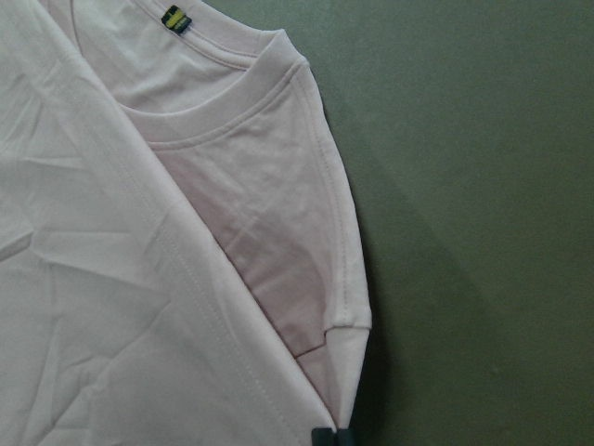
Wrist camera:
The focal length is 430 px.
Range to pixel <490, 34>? Depth: 19.5 centimeters.
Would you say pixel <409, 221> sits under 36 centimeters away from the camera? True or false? True
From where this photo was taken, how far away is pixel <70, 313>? The camera is 22.9 centimeters from pixel <70, 313>.
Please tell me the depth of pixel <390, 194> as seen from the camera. I'd estimate 19.7 centimeters.
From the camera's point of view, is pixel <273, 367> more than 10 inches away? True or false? False
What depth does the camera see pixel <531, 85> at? Somewhere near 18.8 centimeters.
